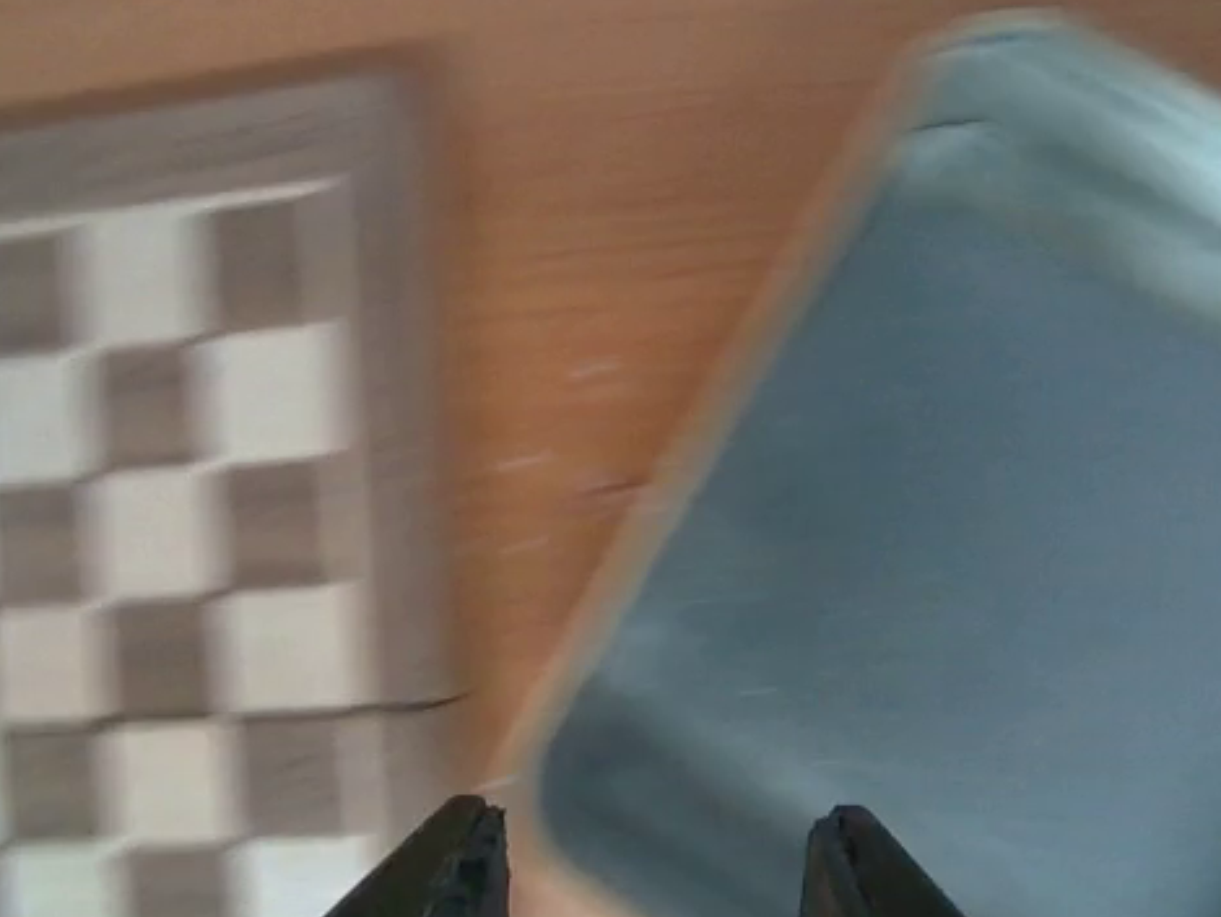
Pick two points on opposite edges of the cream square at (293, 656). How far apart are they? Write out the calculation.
Physical size ≈ 2.7 cm
Edge pixels: (293, 588), (293, 707)
Apparent size = 707 - 588 = 119 px
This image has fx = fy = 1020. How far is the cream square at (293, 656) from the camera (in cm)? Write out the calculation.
Depth = focal length · physical size / apparent size = 1020 · 2.7 / 119 = 23.1 cm
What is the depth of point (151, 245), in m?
0.24
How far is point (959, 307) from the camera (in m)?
0.23
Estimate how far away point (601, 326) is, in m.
0.25
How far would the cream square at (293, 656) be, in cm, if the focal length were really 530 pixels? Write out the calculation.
Depth = focal length · physical size / apparent size = 530 · 2.7 / 119 = 12.0 cm
